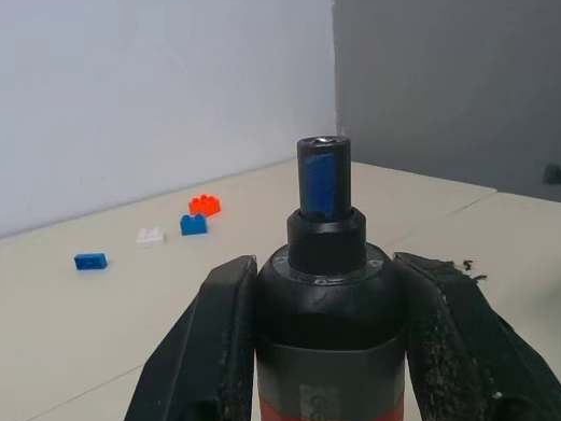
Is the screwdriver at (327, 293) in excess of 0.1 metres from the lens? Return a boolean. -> false
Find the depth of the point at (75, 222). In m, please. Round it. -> about 0.64 metres
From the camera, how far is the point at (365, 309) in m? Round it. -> about 0.08 metres
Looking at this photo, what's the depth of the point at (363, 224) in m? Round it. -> about 0.08 metres
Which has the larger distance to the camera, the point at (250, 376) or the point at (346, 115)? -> the point at (346, 115)
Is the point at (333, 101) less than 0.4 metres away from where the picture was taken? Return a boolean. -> false
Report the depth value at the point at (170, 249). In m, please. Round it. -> about 0.52 metres
